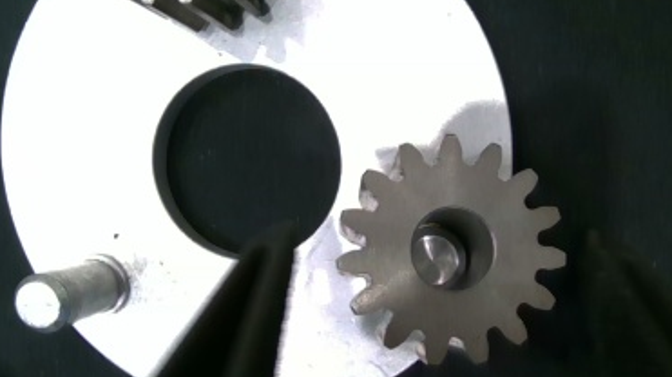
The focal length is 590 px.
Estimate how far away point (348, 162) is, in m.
0.15
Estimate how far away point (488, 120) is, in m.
0.15
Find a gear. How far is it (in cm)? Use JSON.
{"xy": [451, 256], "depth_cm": 12.6}
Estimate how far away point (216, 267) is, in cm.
16.0
